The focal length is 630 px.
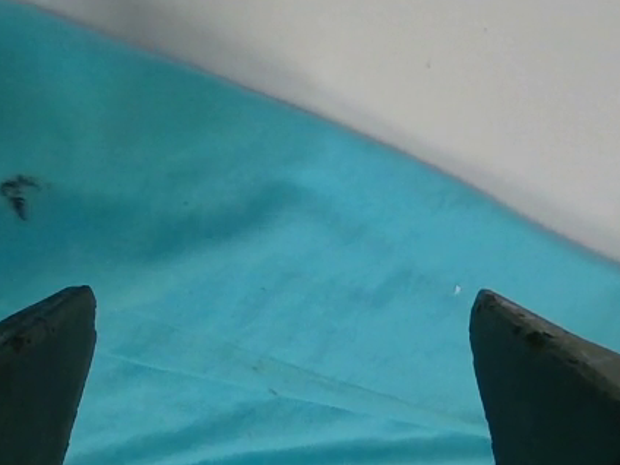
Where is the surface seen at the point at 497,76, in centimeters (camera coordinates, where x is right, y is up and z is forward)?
(6.9, 5.8, 23.4)

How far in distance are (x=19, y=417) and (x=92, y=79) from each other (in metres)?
0.089

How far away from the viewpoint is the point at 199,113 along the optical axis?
177mm

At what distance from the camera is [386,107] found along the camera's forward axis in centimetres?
21.3

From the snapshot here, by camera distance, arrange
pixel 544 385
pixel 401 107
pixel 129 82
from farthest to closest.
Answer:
1. pixel 401 107
2. pixel 129 82
3. pixel 544 385

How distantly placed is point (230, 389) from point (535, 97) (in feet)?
0.530

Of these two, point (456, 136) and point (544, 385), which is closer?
point (544, 385)

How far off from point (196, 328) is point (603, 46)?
0.643 ft

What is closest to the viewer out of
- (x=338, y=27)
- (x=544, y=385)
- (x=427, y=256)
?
(x=544, y=385)

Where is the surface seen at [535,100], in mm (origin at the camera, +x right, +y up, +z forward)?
(88, 52, 248)

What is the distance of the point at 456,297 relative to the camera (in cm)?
26.7

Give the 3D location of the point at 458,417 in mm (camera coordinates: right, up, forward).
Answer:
(70, -88, 303)

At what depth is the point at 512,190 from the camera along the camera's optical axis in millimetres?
263

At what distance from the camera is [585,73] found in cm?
25.7

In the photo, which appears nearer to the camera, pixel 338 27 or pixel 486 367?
pixel 486 367

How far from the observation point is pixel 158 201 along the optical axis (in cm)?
18.1

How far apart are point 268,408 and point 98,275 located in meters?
0.090

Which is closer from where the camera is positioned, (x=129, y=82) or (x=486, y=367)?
(x=486, y=367)

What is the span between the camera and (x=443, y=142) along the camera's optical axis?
0.233m

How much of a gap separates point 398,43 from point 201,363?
125mm

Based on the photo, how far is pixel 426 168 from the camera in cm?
23.1

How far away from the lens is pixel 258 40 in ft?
0.592
